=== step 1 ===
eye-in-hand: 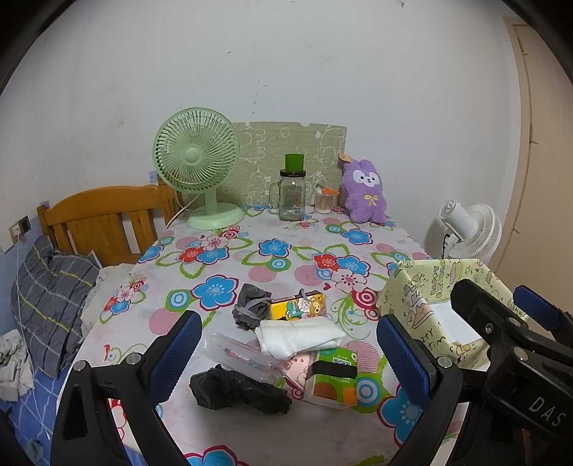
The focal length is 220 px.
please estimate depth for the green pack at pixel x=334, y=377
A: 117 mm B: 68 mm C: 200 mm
C
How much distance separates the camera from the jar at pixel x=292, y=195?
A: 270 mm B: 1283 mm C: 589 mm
C
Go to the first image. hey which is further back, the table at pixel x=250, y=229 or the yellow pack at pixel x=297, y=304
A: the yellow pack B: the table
B
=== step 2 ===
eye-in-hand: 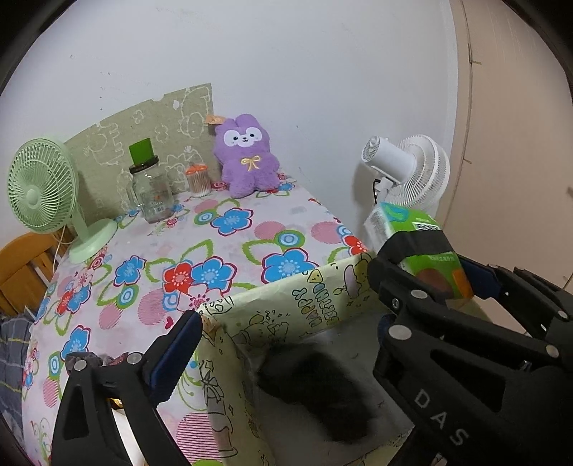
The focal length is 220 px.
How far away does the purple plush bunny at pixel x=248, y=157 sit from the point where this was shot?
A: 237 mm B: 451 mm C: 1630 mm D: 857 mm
B
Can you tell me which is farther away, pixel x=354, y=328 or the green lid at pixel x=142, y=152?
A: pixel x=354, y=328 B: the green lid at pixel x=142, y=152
B
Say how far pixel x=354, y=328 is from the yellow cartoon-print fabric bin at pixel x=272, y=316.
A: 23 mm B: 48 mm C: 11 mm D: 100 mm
D
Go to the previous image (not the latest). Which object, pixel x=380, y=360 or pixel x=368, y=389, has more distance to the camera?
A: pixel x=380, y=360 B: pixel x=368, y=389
A
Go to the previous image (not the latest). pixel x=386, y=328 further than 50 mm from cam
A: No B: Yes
B
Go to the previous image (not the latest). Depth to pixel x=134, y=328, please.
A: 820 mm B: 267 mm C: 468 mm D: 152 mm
B
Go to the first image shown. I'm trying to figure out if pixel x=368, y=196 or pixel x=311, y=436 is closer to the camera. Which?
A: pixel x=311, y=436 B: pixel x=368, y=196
A
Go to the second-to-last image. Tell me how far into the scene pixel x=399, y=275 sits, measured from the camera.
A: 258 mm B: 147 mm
A
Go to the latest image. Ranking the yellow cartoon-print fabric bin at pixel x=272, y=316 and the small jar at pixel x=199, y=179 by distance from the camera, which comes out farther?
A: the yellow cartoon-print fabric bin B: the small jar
B
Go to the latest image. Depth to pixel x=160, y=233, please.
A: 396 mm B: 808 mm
A
